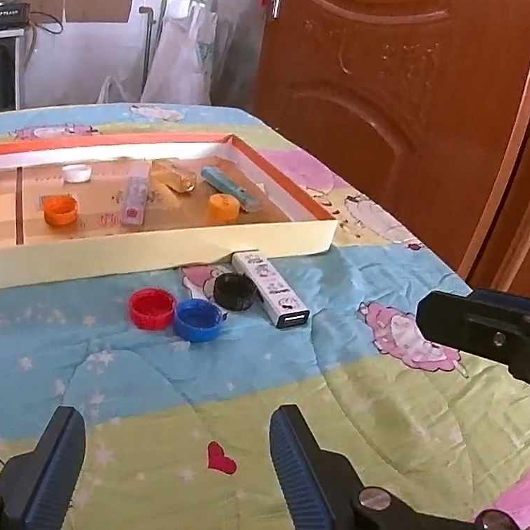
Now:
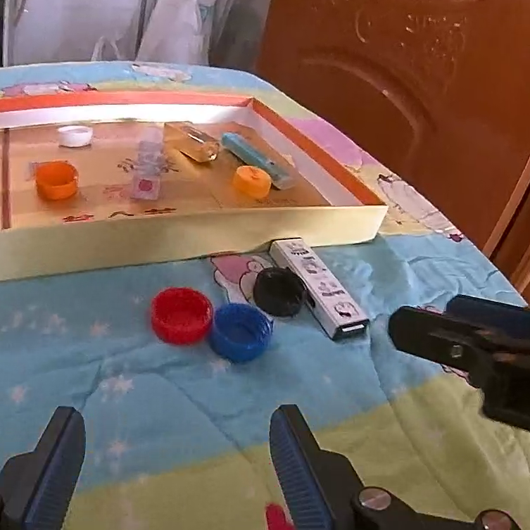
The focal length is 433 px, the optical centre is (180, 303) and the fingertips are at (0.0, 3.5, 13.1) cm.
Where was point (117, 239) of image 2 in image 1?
[108, 254]
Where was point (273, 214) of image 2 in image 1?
[236, 231]
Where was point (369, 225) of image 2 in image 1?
[321, 238]
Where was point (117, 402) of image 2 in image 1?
[100, 369]
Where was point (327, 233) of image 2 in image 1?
[284, 246]
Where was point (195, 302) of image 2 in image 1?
[163, 298]
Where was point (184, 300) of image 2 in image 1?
[154, 297]
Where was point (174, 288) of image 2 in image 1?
[148, 289]
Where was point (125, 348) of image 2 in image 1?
[109, 332]
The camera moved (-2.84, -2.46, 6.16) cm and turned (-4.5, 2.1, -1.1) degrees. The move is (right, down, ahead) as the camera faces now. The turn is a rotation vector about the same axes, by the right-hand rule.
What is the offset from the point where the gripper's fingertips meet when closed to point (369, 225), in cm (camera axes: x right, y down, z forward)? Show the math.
Same point in image 1: (321, 238)
Lens distortion: too large to triangulate
Estimated depth ≈ 29.1 cm
Right of the camera ≈ 13.8 cm
Down from the camera ≈ -5.7 cm
Offset = (right, down, depth) − fingertips = (13.8, -5.7, 29.1) − (0.0, 3.5, 13.1) = (13.8, -9.2, 16.0) cm
Between the fingers? no
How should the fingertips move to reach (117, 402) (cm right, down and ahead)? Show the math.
Same point in image 1: (100, 369)
Lens distortion: small
Without the rotation = (100, 369) rotated by (4.5, -2.1, 1.1) degrees = (83, 333)
Parallax in y = 333 − 402 = -69 px
Pixels from centre = 333 − 303 = 30 px
Depth = (focal length × move down − pixels from centre × move ahead) ÷ parallax = (433 × (-2.46) − 30 × 6.16) ÷ (-69) = (-1065.18 − 184.8) ÷ (-69) = -1249.98 ÷ (-69) = 18.1 cm
Right of the camera = (x − centre x) × depth ÷ focal length = (117 − 180) × 18.1 ÷ 433 = -2.6 cm
Down from the camera = (y − centre y) × depth ÷ focal length = (402 − 303) × 18.1 ÷ 433 = 4.1 cm
Offset = (right, down, depth) − fingertips = (-2.6, 4.1, 18.1) − (0.0, 3.5, 13.1) = (-2.6, 0.6, 5.0) cm
Between the fingers? no
